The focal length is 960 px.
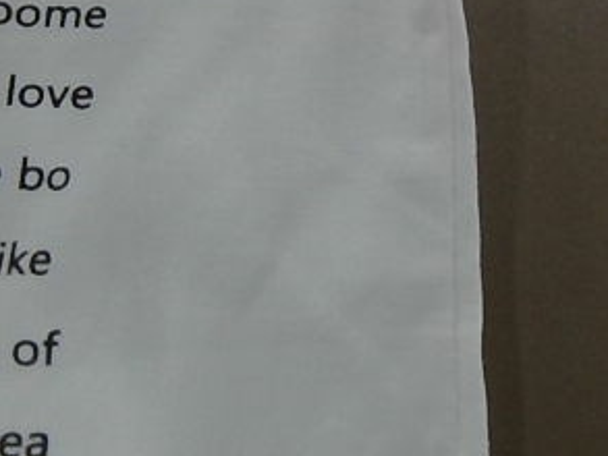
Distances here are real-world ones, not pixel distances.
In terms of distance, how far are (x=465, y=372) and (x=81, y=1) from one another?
0.142 m

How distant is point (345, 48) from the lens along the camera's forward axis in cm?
25.5

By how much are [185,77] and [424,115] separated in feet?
0.211

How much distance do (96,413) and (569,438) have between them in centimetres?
11.6

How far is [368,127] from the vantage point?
0.251 m

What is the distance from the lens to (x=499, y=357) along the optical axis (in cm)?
23.9

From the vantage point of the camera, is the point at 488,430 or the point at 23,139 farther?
the point at 23,139

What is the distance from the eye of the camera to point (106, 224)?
252 mm

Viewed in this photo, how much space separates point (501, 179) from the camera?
24.7cm

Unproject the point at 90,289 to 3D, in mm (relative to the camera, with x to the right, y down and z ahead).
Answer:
(-53, 15, 250)

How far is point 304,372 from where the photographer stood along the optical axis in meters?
0.242

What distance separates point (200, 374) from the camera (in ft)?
0.801

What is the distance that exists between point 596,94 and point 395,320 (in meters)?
0.080

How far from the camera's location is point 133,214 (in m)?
0.252

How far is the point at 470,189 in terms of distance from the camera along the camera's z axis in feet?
0.802

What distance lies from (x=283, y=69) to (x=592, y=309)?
102 millimetres

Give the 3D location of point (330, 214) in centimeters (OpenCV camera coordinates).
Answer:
(0.7, -0.4, 24.8)

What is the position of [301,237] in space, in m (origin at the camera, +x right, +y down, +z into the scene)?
(0.000, 0.002, 0.248)

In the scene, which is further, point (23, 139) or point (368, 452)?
point (23, 139)

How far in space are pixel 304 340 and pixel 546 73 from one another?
95 mm
